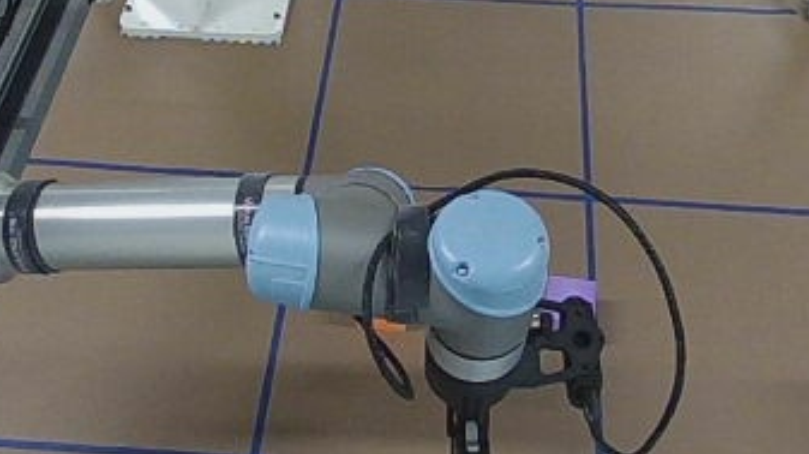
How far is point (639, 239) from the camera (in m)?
1.198
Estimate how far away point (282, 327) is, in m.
1.118
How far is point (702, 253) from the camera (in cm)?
118.5
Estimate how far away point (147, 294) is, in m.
1.148
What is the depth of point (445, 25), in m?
1.442
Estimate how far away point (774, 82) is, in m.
1.364
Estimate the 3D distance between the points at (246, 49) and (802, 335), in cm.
90.6
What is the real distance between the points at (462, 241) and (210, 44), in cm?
97.1
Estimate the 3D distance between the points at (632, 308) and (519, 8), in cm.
56.9
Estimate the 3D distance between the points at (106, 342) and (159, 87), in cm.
42.9
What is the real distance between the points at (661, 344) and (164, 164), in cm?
72.5
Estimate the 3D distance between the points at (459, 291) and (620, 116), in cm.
84.5
